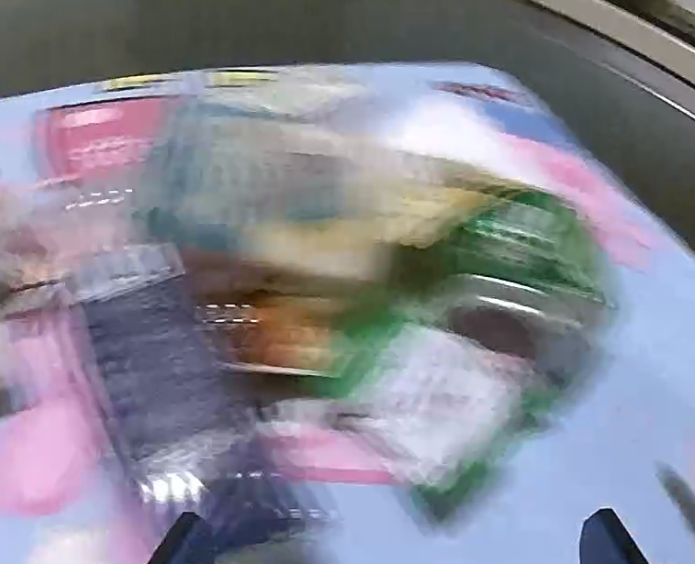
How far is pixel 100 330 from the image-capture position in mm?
170

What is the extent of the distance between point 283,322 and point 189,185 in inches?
2.62

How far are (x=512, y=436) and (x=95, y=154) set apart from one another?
296 millimetres

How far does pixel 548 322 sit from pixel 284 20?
871 mm

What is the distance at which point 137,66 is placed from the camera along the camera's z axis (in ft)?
2.503

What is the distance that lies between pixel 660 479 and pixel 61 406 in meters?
0.275

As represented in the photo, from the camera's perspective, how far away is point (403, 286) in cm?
24.1

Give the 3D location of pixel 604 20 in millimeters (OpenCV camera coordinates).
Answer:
(328, -363, 641)

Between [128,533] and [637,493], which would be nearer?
[128,533]

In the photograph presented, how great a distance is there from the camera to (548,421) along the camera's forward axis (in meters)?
0.245

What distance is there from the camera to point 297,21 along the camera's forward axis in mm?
941

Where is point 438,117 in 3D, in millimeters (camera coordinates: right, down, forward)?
(61, -116, 381)

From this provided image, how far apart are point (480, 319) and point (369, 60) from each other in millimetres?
826

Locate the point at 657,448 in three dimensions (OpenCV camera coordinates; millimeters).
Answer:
(158, 81, 247)

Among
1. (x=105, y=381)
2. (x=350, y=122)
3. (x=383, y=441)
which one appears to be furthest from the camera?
(x=350, y=122)

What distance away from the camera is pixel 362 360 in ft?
0.742

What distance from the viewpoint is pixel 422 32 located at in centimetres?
85.5

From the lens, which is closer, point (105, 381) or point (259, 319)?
point (105, 381)

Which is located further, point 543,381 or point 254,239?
point 543,381

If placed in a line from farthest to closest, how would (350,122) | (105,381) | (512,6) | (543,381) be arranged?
(512,6) → (350,122) → (543,381) → (105,381)

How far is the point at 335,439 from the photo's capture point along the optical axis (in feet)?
0.714

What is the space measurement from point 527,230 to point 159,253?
0.170 meters

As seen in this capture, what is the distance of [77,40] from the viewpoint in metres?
0.663
